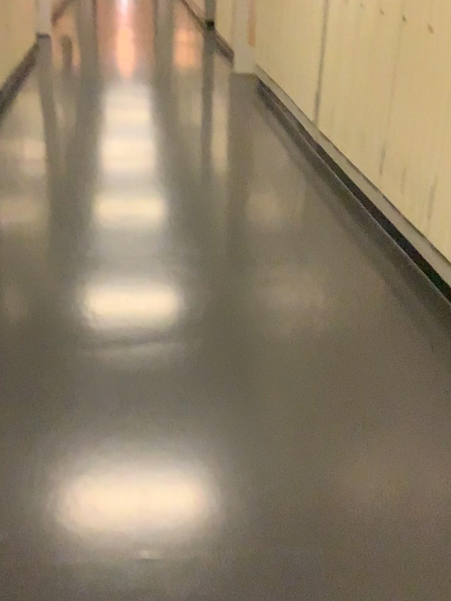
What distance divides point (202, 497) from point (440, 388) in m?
0.94

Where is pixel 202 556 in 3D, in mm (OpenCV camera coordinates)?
(-54, 597, 1808)

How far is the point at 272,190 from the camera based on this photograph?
14.2 ft

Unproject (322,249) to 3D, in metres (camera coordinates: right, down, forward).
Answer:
(0.44, -0.23, 3.57)

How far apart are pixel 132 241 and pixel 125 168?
44.8 inches

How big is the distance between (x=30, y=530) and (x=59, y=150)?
3397 millimetres

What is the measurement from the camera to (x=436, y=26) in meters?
3.00

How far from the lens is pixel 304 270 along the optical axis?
3.34 meters

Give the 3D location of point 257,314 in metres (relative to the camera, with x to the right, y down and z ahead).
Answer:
(0.12, 0.05, 2.94)

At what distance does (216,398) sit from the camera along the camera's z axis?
7.91 ft

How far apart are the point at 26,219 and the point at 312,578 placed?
2.53 m

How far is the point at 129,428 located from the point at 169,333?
1.95ft

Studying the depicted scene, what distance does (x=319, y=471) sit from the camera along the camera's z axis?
6.93 ft

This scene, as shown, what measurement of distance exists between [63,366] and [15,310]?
454 millimetres

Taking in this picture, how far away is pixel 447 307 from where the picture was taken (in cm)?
305

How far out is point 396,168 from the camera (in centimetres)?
347

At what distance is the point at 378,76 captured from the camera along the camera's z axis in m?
3.65

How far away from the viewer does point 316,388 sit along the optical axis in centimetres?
250
